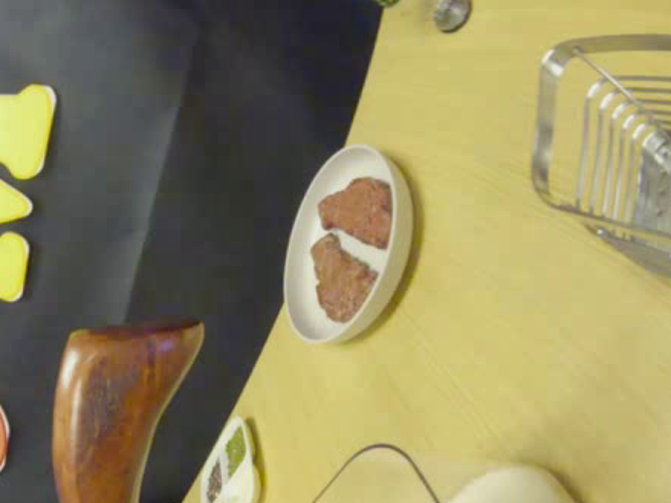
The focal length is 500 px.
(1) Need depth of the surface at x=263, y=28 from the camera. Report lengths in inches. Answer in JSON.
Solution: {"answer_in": 24.3}
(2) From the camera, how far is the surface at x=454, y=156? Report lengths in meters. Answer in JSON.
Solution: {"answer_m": 0.413}
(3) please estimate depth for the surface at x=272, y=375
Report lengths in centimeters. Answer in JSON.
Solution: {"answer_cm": 63.2}
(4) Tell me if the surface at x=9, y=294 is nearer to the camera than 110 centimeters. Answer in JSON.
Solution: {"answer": true}
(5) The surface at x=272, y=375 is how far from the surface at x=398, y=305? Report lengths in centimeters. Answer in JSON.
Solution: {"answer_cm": 27.6}
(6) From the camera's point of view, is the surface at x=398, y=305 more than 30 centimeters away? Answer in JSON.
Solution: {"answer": true}
